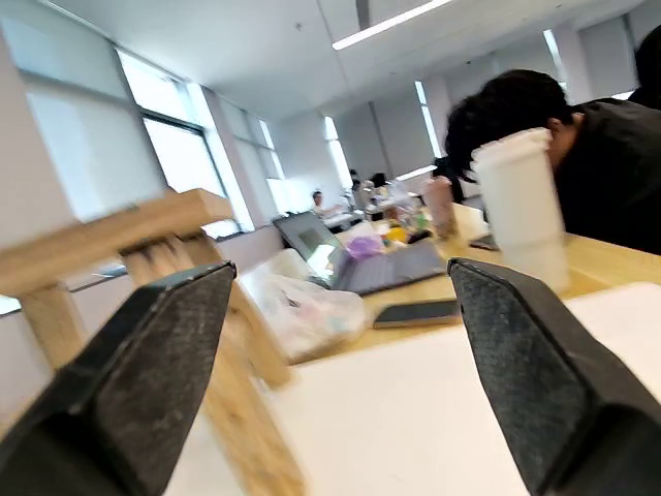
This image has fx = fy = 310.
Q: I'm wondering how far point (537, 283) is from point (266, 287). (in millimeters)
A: approx 529 mm
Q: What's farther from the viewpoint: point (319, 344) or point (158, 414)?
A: Point (319, 344) is further away.
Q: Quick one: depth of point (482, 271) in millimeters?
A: Estimated at 78 mm.
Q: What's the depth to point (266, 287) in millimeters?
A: Approximately 568 mm.
